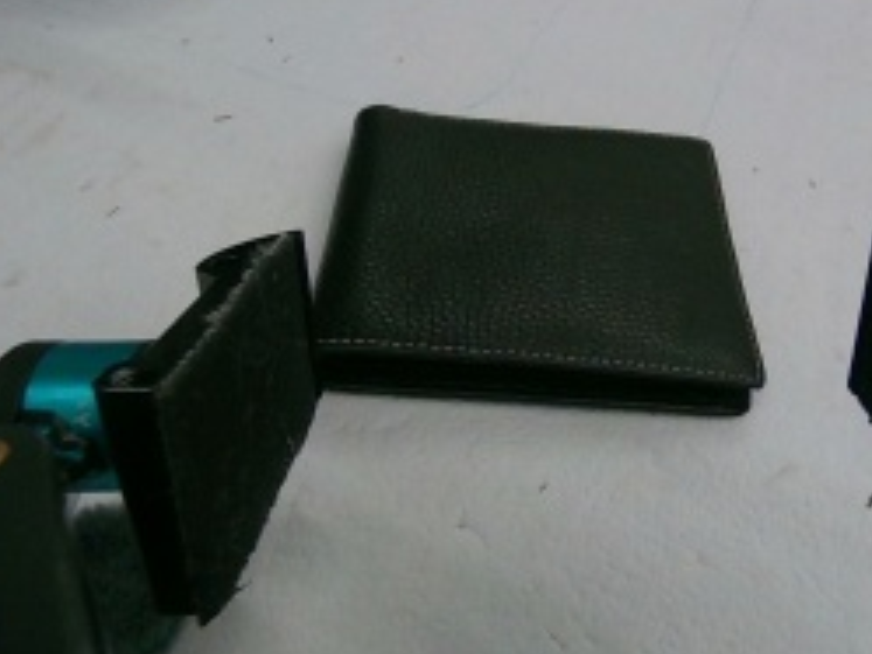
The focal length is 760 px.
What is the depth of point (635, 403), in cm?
18.9
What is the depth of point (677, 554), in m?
0.17
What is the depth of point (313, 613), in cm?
15.4
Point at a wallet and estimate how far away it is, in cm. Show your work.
Pixel: (534, 281)
Edge pixels: (327, 245), (735, 274)
Size in the image = sqrt((735 - 327)**2 + (274 - 245)**2) = 409 px
True size ~ 10.8 cm
Depth = focal length * true size / size in the image = 760 * 10.8 / 409 = 20.1 cm
